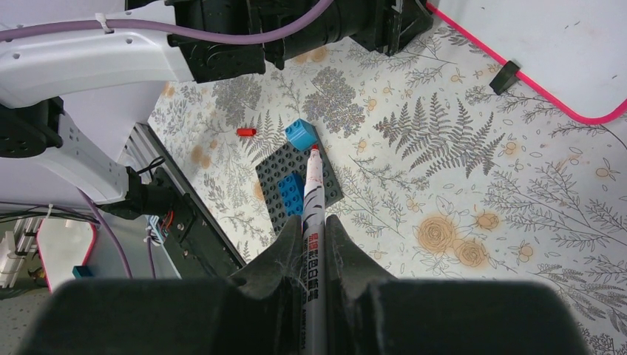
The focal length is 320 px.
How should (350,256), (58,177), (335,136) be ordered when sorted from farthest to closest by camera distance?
(58,177) → (335,136) → (350,256)

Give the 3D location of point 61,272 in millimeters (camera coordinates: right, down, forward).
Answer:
(-778, 279, 965)

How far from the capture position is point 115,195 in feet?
1.77

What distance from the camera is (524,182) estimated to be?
0.33m

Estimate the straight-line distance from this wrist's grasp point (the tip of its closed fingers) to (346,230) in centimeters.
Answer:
29.3

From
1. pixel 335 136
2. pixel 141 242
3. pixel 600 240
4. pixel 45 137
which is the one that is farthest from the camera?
pixel 141 242

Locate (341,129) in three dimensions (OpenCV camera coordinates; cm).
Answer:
(3.6, -7.5, 46.8)

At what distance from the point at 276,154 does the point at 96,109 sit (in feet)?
1.86

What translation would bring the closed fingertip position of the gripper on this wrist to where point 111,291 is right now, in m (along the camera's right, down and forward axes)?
(-0.020, -0.007, -0.117)

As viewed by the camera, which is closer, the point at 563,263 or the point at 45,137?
the point at 563,263

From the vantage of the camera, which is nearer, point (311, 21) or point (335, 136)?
point (311, 21)

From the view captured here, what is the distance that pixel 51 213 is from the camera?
0.81m

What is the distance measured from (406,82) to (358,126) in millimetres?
85

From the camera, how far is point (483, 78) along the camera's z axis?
14.42 inches

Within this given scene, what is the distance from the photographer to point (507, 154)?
339mm

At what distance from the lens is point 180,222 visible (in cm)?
65.0

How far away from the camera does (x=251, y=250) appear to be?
53.2 cm

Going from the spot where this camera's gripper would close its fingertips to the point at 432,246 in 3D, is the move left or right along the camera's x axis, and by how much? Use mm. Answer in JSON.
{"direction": "right", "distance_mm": 135}

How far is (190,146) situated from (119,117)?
0.30m

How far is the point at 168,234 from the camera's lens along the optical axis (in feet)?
2.19

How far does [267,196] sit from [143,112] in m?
0.56

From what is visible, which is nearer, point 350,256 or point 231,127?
point 350,256

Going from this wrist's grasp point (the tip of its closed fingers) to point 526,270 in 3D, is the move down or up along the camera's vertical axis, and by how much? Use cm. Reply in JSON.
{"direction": "down", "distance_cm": 7.0}

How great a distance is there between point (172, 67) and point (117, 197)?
34.4 cm

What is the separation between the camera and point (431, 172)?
1.257 feet

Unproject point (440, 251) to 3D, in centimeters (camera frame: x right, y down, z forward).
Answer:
(14.1, 8.0, 36.2)

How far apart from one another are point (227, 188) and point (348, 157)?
0.847ft
